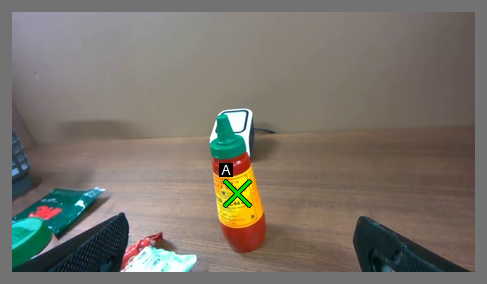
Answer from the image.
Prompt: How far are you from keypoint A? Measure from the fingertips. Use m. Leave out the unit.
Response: 0.176

